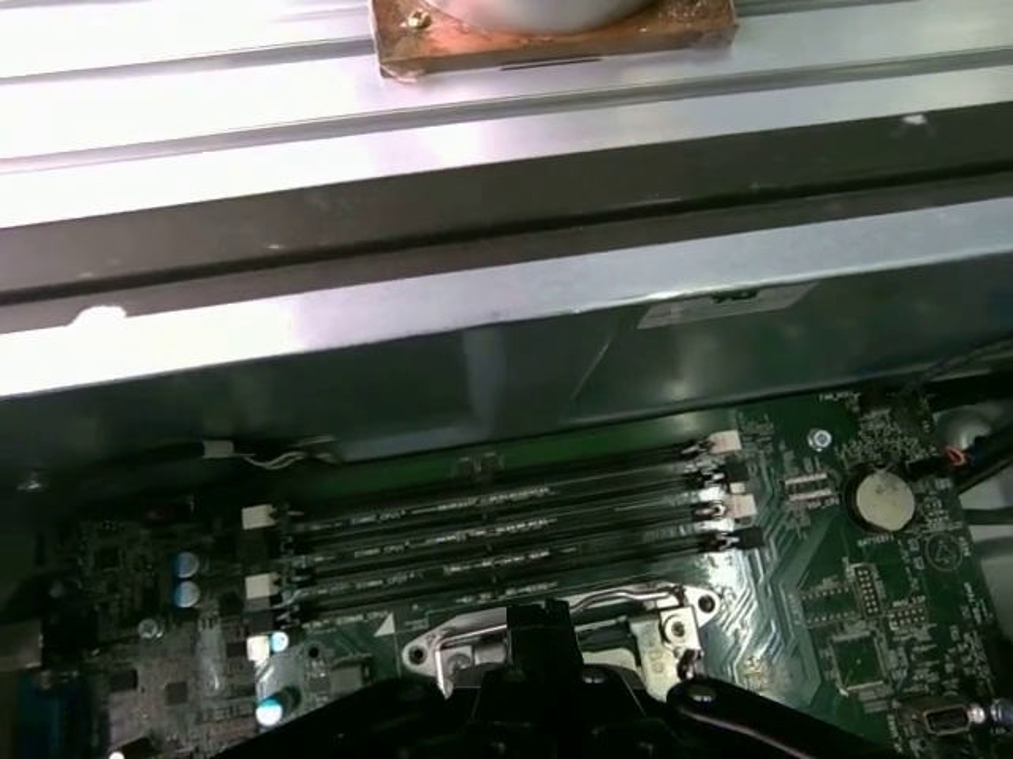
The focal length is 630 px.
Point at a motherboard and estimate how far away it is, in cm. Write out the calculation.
Position in the image: (776, 546)
Edge pixels: (65, 576), (980, 574)
Apparent size = √((980 - 65)² + (576 - 574)²) = 915 px
Physical size ≈ 30.0 cm
Distance = focal length · physical size / apparent size = 630 · 30.0 / 915 = 20.7 cm
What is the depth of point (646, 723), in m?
0.099
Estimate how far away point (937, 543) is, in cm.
21.1
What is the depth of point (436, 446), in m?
0.201
